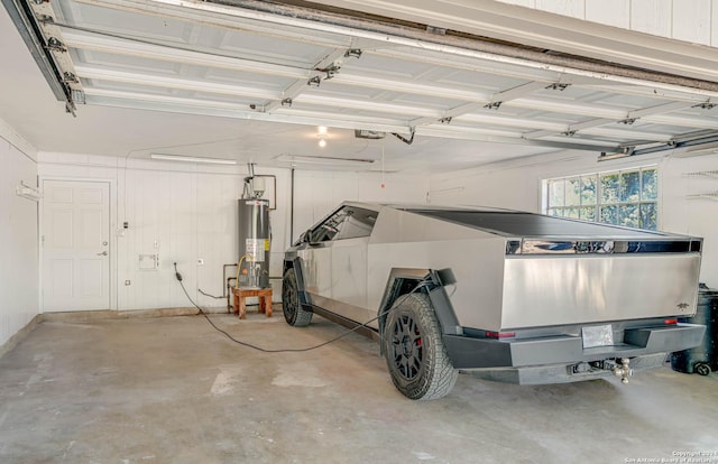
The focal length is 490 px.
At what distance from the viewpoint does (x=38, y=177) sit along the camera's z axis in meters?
6.97

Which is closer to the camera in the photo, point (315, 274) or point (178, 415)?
point (178, 415)

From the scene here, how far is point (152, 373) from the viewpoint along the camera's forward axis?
428cm

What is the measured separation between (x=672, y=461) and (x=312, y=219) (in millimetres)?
6726

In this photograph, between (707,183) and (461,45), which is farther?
(707,183)

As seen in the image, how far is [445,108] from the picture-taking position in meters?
4.26

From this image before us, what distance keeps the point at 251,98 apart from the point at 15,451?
109 inches

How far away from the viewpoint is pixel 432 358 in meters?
3.28

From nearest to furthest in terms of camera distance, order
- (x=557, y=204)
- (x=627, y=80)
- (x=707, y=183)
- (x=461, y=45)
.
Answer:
(x=461, y=45), (x=627, y=80), (x=707, y=183), (x=557, y=204)

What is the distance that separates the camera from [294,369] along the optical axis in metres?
4.42

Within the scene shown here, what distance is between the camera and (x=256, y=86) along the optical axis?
3.68 m

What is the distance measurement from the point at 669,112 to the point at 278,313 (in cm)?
582

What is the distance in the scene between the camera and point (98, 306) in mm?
7352

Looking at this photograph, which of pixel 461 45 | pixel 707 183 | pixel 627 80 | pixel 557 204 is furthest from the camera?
pixel 557 204

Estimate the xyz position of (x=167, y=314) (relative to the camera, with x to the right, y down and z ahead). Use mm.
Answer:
(-3001, 1294, 7660)

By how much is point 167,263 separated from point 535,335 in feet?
20.9

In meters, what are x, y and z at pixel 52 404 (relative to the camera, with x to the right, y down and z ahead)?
(-2.19, 1.23, 3.49)

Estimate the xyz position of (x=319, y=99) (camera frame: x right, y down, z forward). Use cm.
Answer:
(-32, -107, 392)

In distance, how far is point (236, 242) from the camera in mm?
8195

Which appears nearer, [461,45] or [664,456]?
[461,45]

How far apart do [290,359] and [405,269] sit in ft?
5.88

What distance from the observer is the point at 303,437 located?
2932mm

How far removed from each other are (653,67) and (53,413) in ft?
13.5
